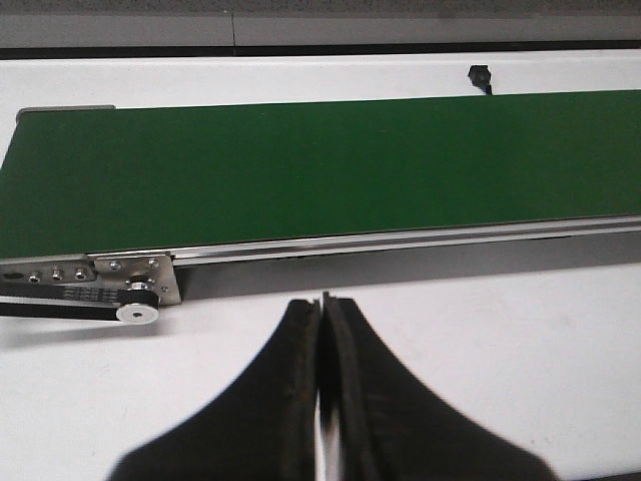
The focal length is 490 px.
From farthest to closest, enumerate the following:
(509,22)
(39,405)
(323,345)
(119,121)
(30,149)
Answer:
1. (509,22)
2. (119,121)
3. (30,149)
4. (39,405)
5. (323,345)

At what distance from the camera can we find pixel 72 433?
323mm

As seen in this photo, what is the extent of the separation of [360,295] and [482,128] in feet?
0.592

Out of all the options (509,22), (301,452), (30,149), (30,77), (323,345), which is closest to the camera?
(301,452)

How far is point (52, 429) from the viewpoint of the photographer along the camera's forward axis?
0.324 m

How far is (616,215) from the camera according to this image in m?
0.377

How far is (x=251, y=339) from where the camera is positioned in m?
0.373

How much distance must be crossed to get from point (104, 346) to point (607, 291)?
404 millimetres

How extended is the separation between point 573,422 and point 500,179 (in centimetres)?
18.3

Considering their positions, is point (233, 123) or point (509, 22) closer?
point (233, 123)

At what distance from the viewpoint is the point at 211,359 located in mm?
361

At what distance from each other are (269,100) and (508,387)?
0.373 metres

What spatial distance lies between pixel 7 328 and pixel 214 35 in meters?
0.383

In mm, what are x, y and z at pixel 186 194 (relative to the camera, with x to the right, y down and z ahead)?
(-100, -17, 366)

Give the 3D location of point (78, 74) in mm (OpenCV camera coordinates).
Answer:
(-273, -161, 556)

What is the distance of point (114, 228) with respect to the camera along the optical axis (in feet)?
1.125

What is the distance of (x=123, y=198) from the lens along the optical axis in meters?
0.360

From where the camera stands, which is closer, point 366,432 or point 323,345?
point 366,432

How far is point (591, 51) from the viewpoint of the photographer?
0.656m

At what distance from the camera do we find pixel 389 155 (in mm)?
404

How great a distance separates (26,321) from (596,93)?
1.735 feet

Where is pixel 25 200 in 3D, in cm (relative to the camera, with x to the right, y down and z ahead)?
(-21.1, -1.2, 35.4)
